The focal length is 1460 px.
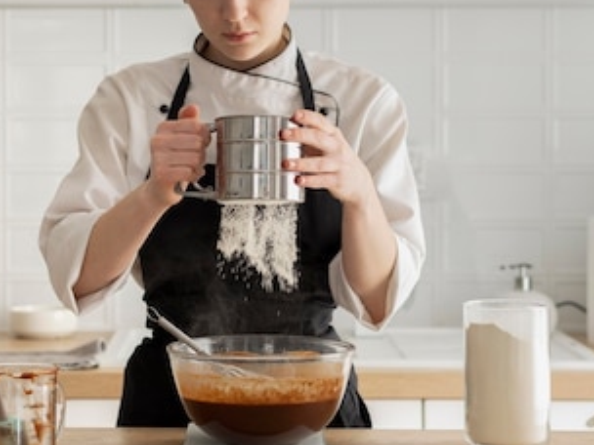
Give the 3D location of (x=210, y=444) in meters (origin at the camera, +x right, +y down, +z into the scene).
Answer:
(-0.10, 0.26, 1.73)

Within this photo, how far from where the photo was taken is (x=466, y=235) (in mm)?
3451

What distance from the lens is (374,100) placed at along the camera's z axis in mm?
2203

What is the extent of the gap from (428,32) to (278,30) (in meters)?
1.39

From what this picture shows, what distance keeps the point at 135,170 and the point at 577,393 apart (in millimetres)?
1068

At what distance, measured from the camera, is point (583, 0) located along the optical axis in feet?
10.9

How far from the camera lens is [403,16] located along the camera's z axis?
341 centimetres

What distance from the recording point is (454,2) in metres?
3.33

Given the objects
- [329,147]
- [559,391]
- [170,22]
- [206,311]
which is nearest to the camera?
[329,147]

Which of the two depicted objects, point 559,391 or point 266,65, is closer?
point 266,65

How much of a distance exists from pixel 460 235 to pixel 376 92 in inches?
50.6

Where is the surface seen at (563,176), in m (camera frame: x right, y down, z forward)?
(0.62, -0.11, 3.45)

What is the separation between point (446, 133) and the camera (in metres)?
3.43

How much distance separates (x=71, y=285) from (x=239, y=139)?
0.45m

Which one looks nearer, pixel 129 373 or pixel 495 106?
pixel 129 373

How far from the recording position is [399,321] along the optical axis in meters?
3.45

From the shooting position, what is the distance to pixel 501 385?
173cm

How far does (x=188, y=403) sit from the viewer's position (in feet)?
5.56

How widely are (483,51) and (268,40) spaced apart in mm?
1460

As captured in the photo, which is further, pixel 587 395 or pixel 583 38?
pixel 583 38

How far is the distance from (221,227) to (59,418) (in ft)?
2.03

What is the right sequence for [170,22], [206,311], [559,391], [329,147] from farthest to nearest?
1. [170,22]
2. [559,391]
3. [206,311]
4. [329,147]

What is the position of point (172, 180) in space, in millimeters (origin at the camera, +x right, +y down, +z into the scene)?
(-152, -51, 1787)
